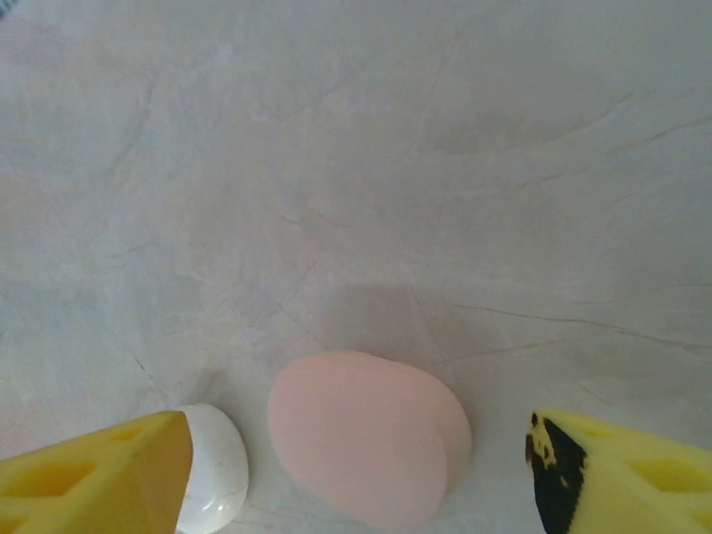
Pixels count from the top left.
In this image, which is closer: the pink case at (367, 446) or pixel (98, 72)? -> pink case at (367, 446)
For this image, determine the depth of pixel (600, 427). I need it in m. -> 0.079
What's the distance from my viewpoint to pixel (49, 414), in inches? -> 11.1
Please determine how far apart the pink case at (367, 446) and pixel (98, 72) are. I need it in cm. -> 25.4
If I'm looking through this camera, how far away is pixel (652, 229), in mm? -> 99
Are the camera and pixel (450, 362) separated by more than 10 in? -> No
